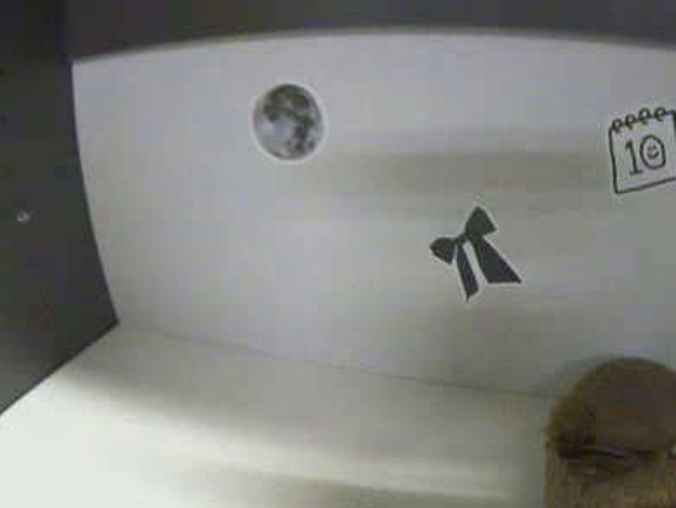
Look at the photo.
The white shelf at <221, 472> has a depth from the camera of 0.25 metres.
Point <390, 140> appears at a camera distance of 0.26 metres.
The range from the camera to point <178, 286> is 0.35 metres.
